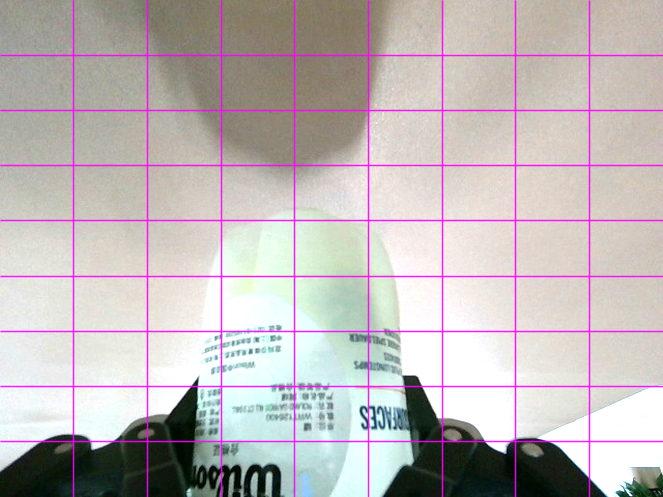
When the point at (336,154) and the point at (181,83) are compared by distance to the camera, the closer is the point at (181,83).
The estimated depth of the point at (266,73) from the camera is fifteen centimetres.
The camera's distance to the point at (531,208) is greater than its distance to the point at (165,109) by five centimetres.
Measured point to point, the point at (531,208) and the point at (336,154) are eleven centimetres apart.
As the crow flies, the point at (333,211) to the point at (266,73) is eight centimetres.
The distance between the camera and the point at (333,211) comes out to twenty-two centimetres.
